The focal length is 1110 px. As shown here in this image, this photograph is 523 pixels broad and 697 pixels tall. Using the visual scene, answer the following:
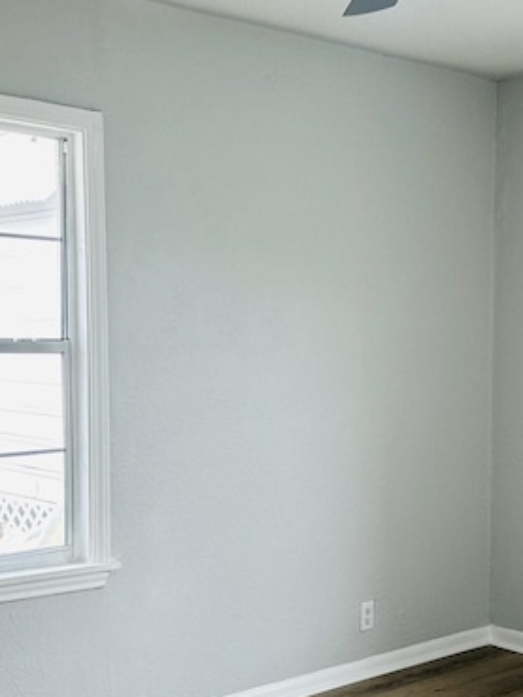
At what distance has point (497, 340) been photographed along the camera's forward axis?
16.5ft

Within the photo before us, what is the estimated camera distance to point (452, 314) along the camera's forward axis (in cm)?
487

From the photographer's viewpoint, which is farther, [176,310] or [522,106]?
[522,106]

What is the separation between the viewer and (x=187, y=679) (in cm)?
399

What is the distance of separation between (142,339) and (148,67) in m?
0.93

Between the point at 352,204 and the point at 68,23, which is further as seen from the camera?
the point at 352,204

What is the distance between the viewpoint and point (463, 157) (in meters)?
4.90

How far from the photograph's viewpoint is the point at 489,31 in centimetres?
417

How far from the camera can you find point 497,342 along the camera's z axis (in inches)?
198

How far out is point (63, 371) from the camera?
147 inches

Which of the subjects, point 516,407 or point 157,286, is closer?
point 157,286

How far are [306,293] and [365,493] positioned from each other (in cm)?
88

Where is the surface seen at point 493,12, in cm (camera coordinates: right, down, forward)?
(82, -118, 391)

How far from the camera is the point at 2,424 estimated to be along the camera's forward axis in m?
3.61

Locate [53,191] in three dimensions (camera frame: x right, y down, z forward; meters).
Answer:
(-0.67, -0.51, 3.74)

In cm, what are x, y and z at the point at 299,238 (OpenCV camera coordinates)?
(15, -42, 431)

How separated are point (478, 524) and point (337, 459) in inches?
37.5

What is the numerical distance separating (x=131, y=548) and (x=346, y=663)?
3.92ft

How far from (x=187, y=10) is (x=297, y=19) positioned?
1.32 ft

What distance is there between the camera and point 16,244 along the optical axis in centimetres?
366

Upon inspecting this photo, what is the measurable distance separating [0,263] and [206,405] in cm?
89
